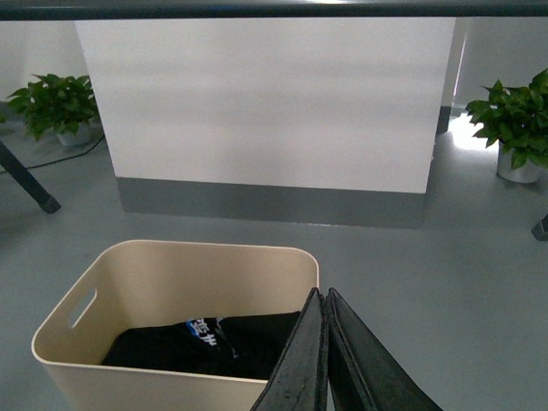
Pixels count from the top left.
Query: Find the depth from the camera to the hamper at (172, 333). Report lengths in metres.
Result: roughly 0.678 metres
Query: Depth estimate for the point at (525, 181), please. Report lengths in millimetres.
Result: roughly 1282 millimetres
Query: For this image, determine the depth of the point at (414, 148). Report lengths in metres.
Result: roughly 0.948 metres
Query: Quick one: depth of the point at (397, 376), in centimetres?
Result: roughly 6.8 centimetres
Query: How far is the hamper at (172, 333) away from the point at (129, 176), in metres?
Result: roughly 0.595 metres
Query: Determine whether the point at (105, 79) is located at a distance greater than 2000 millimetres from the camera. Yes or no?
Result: no
